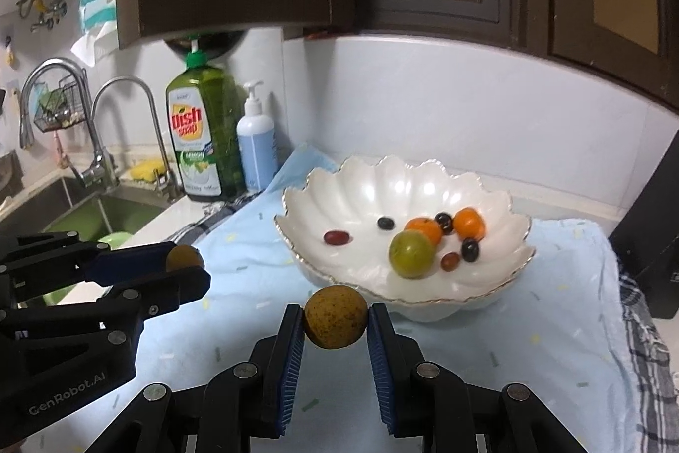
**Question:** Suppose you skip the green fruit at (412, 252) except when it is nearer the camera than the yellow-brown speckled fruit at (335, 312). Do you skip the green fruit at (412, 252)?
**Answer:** yes

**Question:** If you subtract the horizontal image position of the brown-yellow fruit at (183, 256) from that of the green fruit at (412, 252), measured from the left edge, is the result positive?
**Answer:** yes

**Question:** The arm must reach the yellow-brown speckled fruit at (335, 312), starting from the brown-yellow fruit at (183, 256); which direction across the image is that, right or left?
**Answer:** right

